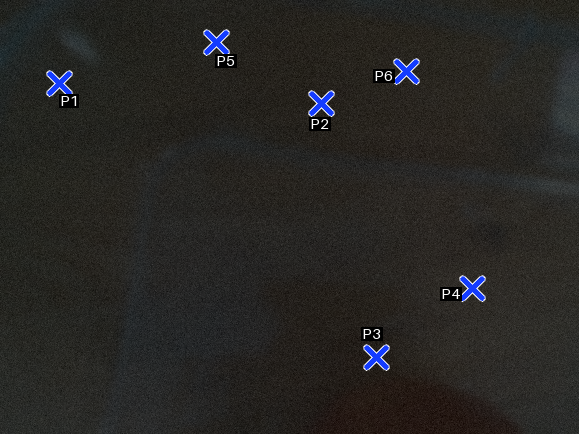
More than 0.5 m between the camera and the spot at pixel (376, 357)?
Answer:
No
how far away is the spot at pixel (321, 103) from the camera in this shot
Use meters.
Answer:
0.205 m
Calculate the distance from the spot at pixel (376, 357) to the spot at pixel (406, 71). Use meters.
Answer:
0.107 m
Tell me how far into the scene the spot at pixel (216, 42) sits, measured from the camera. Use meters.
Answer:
0.205 m
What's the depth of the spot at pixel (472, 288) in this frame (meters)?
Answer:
0.205 m
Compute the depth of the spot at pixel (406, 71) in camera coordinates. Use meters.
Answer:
0.208 m
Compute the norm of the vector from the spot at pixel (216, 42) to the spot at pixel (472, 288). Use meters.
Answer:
0.132 m
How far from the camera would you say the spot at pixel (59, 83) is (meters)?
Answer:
0.200 m
